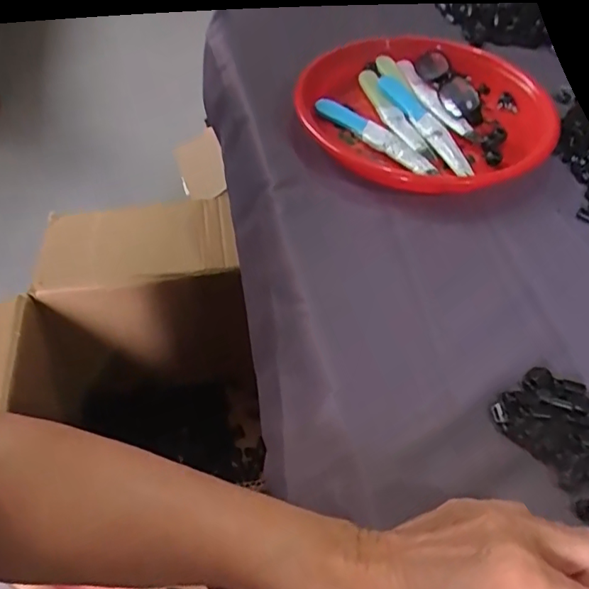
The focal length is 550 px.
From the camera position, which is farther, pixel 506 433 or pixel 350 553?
pixel 506 433

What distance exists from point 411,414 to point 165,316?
1.698 feet

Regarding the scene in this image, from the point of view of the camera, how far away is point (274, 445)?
0.379 metres

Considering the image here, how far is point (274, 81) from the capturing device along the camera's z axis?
0.634 m

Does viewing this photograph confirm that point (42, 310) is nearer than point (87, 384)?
Yes

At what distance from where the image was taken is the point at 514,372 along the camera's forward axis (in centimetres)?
38.2

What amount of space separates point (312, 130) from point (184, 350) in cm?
46.5

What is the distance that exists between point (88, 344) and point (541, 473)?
26.36 inches

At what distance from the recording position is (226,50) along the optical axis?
2.219ft

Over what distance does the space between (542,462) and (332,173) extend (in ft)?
0.970

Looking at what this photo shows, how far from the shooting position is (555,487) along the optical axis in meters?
0.329

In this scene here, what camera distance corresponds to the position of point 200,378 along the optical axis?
37.51 inches

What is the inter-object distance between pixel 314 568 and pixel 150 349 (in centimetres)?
64.5

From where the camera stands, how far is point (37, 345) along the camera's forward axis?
80.1 centimetres

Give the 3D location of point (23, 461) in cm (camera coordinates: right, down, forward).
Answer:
(-14.1, 8.7, 28.5)

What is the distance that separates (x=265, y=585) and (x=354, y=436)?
114mm

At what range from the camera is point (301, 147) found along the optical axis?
546 mm

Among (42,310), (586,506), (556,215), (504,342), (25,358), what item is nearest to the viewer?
(586,506)

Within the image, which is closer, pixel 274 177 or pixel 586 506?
pixel 586 506

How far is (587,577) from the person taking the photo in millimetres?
263

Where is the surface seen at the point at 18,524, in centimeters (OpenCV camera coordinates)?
(-14.1, 11.7, 27.8)

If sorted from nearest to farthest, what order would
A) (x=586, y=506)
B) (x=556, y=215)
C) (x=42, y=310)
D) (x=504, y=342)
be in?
1. (x=586, y=506)
2. (x=504, y=342)
3. (x=556, y=215)
4. (x=42, y=310)

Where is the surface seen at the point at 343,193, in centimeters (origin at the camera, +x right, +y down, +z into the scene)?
(4.3, -8.8, 47.5)
